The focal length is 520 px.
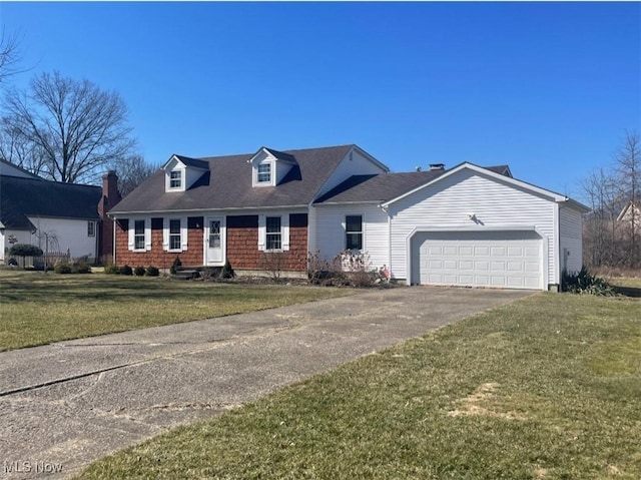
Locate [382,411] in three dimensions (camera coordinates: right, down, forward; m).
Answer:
(0.56, 1.56, 4.74)

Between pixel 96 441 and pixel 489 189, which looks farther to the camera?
pixel 489 189

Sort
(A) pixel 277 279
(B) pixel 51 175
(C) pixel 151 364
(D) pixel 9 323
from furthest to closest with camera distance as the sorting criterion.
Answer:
(B) pixel 51 175, (A) pixel 277 279, (D) pixel 9 323, (C) pixel 151 364

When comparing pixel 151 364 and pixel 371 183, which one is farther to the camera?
pixel 371 183

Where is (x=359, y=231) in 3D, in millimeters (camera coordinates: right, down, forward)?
(1595, -332, 21531)

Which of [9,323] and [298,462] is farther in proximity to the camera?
[9,323]

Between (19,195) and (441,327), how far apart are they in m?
35.5

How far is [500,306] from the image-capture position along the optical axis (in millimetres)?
12867

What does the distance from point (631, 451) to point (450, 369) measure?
2579 mm

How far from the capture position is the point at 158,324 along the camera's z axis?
9.99 metres

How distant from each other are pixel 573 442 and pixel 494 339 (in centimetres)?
438

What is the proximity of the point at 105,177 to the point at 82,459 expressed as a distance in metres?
35.2

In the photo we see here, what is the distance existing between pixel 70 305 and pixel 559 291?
1457 centimetres

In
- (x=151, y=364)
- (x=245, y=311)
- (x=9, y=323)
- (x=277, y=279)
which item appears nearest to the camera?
(x=151, y=364)

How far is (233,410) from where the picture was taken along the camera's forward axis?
4.81 m

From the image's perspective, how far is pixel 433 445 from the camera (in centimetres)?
396

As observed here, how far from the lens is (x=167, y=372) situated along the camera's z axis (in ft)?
20.6

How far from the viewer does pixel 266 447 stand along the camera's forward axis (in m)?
3.91

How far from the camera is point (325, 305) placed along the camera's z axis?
13367mm

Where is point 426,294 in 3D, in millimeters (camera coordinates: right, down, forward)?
(3306, 1692, 16281)

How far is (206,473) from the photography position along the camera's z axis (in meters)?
3.48

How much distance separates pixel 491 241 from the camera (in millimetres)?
18094

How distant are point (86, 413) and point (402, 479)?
3.03 metres
